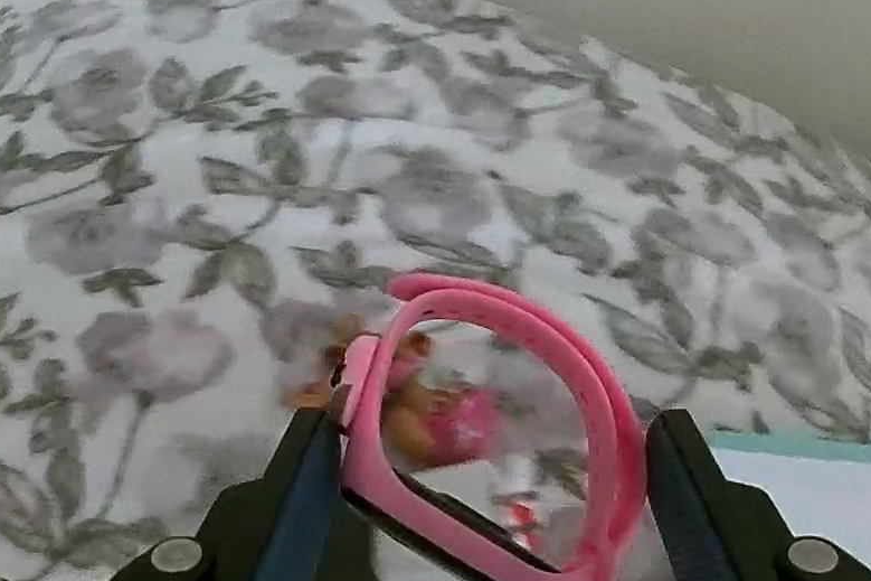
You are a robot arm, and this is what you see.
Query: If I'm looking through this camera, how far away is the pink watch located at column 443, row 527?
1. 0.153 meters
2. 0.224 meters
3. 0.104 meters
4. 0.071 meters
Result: 3
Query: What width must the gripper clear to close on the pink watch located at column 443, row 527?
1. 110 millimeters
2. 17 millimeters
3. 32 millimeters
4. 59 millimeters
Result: 4
